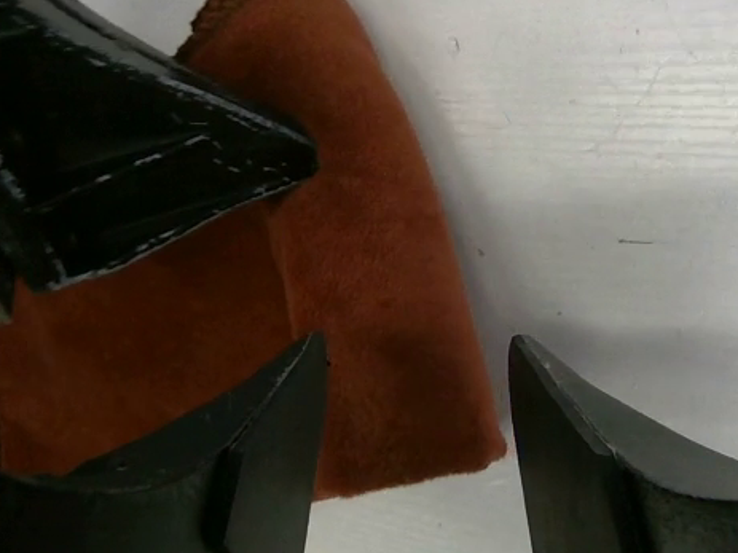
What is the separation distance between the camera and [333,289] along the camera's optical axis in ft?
0.597

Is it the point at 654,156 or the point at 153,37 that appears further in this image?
the point at 153,37

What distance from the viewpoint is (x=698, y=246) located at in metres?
0.169

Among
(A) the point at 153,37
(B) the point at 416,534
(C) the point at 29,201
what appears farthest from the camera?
(A) the point at 153,37

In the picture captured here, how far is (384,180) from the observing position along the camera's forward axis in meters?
0.180

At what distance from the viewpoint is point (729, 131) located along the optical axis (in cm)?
16.2

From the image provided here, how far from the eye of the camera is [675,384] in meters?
0.177

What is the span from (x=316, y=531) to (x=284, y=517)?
0.149 metres

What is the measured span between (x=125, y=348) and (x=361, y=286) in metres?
0.122

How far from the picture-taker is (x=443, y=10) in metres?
0.194

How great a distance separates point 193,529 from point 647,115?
159mm

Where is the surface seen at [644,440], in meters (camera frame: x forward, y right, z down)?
(0.082, 0.037, 0.022)

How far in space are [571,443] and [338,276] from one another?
0.103 metres

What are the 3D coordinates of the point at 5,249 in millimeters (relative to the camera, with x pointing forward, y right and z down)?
(157, -87, -7)

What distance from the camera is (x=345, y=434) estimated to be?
0.580ft

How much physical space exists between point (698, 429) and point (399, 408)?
8.9 centimetres

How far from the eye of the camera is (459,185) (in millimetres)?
199

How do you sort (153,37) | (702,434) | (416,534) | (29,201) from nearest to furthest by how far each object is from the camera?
(29,201), (702,434), (416,534), (153,37)

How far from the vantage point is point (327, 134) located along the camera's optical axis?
18.5 centimetres

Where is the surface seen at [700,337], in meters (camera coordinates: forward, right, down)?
(0.173, 0.095, 0.017)

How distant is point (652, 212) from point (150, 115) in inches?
5.49

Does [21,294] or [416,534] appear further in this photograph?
[21,294]
